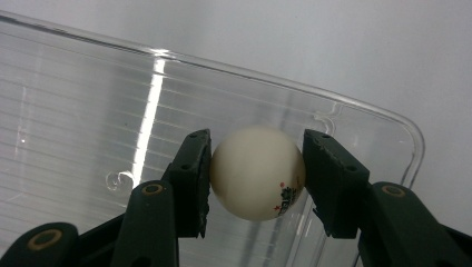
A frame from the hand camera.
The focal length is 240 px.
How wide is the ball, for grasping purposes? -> 3.3 cm
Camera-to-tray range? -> 16.4 cm
